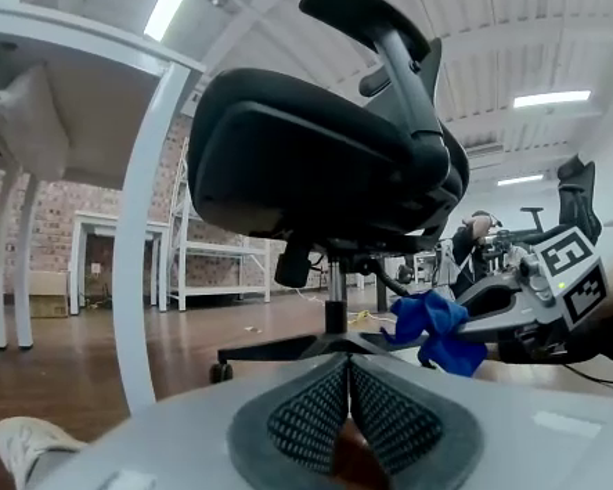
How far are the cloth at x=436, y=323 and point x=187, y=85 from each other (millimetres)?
658

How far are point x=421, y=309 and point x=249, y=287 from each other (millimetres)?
2344

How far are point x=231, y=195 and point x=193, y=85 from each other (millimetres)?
365

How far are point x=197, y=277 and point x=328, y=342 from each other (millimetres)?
2455

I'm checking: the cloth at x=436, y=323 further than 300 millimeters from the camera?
No.

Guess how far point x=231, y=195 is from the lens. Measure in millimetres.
304

